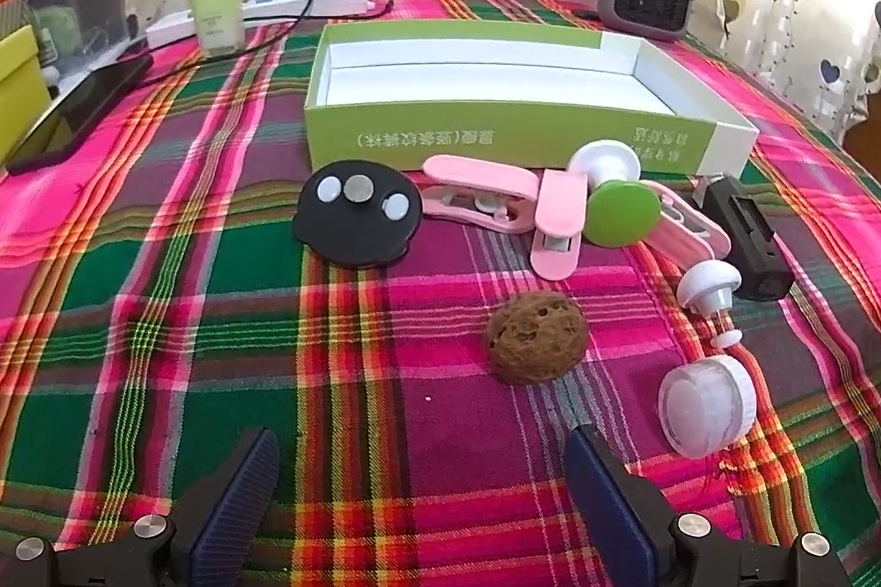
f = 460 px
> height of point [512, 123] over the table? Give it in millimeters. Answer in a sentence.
It's 26 millimeters up.
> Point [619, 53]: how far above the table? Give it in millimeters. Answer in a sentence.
Its height is 21 millimeters.
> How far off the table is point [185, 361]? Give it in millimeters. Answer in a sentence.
Its height is 0 millimeters.
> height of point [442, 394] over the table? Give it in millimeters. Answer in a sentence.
It's 0 millimeters up.
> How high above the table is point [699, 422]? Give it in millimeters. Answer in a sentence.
Its height is 18 millimeters.
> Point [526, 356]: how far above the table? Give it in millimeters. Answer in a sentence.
It's 16 millimeters up.
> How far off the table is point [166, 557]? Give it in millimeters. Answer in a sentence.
It's 39 millimeters up.
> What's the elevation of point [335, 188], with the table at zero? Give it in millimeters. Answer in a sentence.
It's 20 millimeters up.
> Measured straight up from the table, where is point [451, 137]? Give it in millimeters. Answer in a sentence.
Its height is 19 millimeters.
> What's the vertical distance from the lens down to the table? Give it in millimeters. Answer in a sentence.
The camera is at 116 millimeters.
